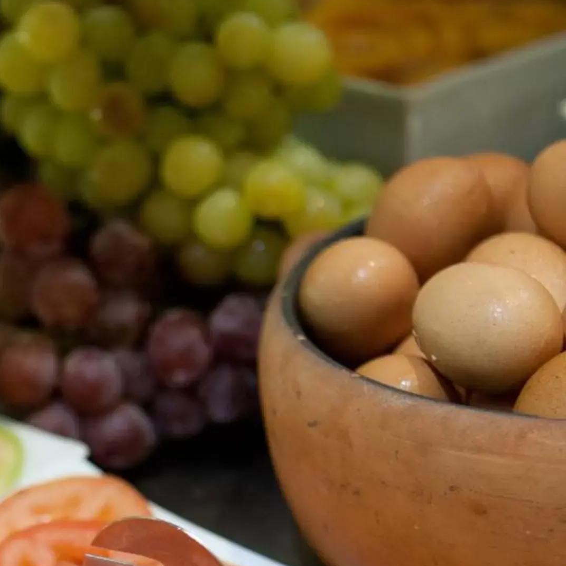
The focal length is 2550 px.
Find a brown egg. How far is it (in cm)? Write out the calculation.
Pixel: (433, 212)
Endpoints: (368, 234), (490, 191)
Size in the image = √((490 - 368)² + (234 - 191)²) = 129 px
Physical size ≈ 4.5 cm
Distance from the camera = focal length · physical size / size in the image = 2550 · 4.5 / 129 = 89.0 cm
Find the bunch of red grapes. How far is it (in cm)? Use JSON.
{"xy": [72, 329], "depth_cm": 101.1}
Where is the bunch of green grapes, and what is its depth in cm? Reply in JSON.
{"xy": [172, 99], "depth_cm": 102.4}
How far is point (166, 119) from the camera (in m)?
1.014
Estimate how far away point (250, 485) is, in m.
1.008
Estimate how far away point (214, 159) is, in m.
0.999
